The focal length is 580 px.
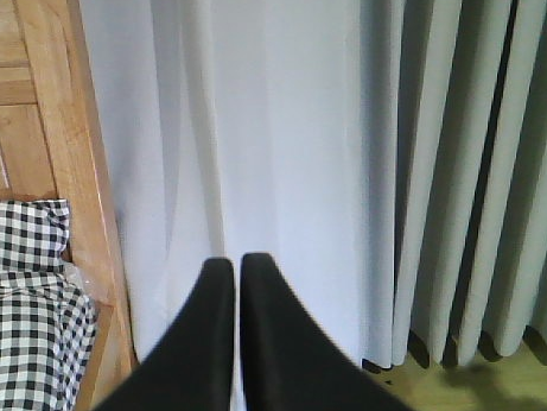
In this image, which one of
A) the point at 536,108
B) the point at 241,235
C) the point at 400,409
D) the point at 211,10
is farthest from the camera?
the point at 536,108

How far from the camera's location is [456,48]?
1.03 m

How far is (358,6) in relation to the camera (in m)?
0.84

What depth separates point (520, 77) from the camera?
995 millimetres

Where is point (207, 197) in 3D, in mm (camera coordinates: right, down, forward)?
(-111, -12, 984)

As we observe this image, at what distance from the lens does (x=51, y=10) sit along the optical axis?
68.9 centimetres

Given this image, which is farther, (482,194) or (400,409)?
(482,194)

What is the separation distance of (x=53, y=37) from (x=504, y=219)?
916mm

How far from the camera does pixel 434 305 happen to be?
4.190 ft

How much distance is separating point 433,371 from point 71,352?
0.85 meters

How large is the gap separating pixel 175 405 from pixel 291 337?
0.02 meters

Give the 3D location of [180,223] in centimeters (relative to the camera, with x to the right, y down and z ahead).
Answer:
(-15.9, 3.2, 101.2)

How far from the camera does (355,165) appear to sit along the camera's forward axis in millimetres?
963

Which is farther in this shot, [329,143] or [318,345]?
[329,143]

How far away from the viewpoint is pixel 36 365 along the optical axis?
0.67m

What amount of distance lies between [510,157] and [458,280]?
29.6 centimetres

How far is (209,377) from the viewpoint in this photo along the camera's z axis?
78 mm

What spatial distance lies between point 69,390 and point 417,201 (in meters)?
0.67

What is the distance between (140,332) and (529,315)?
0.81 m

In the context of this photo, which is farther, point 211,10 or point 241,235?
point 241,235

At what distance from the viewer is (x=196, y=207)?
100.1cm

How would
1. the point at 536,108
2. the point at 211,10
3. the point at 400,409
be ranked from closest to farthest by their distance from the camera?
the point at 400,409 → the point at 211,10 → the point at 536,108

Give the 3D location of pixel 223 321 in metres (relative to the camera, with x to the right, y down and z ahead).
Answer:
(-0.008, 0.018, 0.093)
